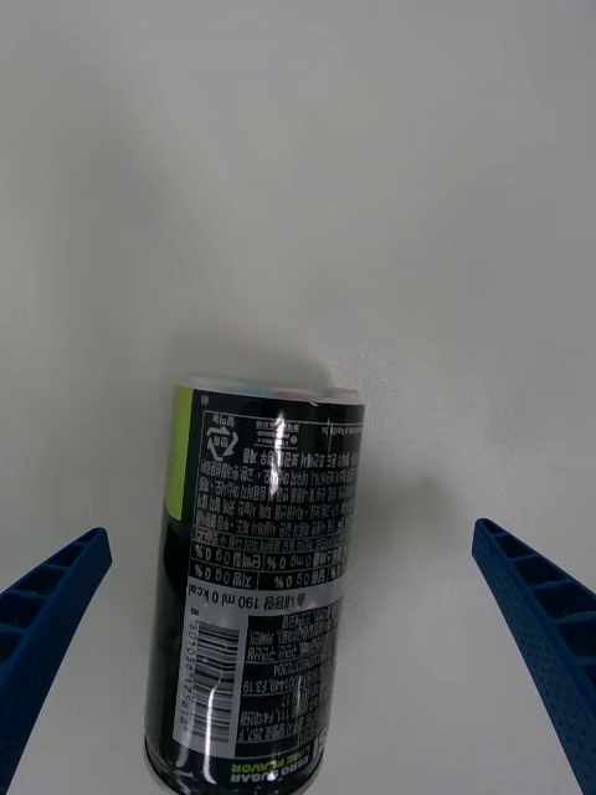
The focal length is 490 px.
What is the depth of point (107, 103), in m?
0.151
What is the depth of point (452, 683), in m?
0.152
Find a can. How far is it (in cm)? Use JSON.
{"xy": [257, 509], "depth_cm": 11.3}
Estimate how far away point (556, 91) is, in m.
0.152
